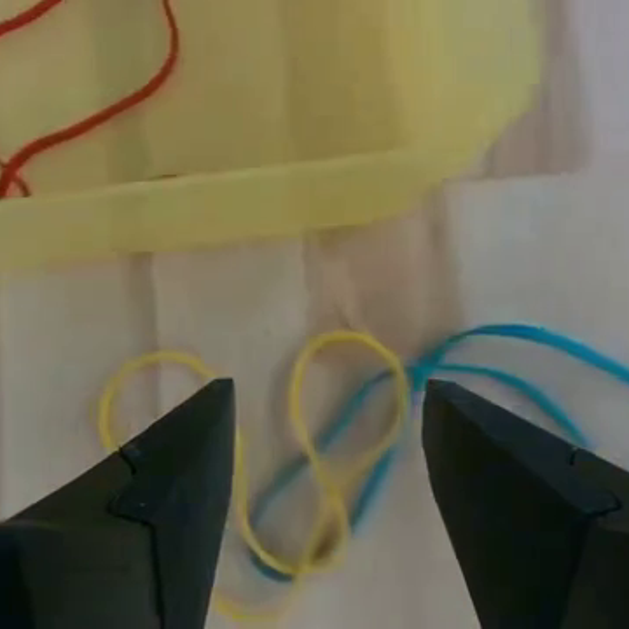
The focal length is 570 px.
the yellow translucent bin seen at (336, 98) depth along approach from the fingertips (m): 0.085
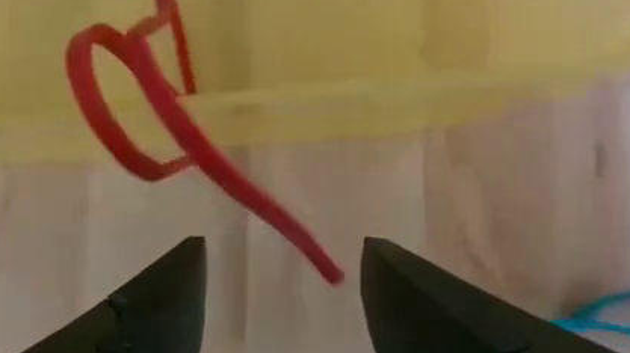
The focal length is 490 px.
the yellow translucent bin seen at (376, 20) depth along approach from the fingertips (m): 0.038
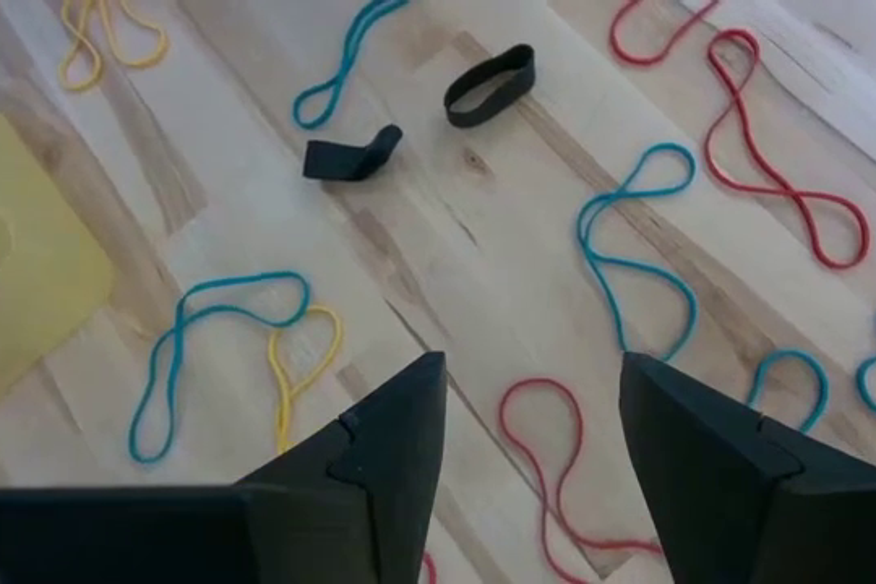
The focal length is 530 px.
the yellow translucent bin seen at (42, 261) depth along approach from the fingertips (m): 0.146
